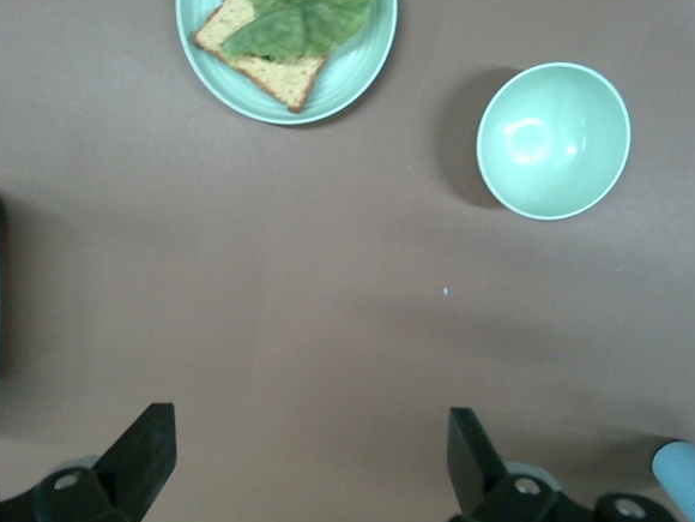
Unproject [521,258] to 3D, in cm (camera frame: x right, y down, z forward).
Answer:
(18.1, -0.3, 48.4)

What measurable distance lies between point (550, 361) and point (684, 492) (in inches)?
7.00

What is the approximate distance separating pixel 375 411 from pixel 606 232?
31.0cm

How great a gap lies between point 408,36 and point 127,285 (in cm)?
38.1

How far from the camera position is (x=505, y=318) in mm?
497

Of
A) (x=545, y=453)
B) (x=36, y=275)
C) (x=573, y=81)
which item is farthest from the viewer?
(x=545, y=453)

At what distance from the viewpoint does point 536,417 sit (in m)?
0.520

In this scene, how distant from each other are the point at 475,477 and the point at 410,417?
41.9 cm

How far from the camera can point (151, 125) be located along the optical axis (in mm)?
457

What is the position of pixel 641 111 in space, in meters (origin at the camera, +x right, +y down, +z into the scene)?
(0.289, -0.147, 0.454)

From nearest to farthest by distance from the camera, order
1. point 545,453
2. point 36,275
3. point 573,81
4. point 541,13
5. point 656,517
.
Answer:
point 656,517, point 573,81, point 541,13, point 36,275, point 545,453

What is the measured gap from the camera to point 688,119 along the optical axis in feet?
1.496

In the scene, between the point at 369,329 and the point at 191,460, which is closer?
the point at 369,329

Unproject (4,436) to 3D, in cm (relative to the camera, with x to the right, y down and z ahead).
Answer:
(-39.4, 20.1, 52.5)

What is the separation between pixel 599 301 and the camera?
49.3 cm

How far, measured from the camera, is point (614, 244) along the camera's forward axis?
48.1 cm

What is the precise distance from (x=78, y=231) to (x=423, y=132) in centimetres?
36.9

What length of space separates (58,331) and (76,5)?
33.3 centimetres

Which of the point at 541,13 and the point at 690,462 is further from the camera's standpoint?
the point at 690,462

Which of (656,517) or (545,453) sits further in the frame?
(545,453)

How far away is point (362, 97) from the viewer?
45.2 cm

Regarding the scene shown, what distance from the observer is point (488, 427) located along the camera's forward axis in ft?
1.714

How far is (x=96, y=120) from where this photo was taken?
1.496 ft
